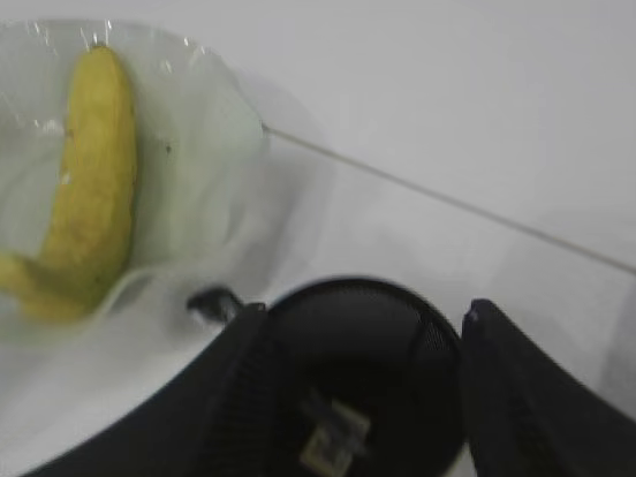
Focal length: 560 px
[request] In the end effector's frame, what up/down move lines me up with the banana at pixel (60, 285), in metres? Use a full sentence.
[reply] The up/down move of the end effector in its own frame that lines it up with the banana at pixel (60, 285) is 0.060m down.
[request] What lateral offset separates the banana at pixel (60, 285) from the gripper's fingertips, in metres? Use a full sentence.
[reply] The left/right displacement of the banana at pixel (60, 285) relative to the tool tip is 0.127m left.
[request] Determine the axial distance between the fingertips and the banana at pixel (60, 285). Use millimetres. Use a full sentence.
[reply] The axial distance from the jaws to the banana at pixel (60, 285) is 109mm.
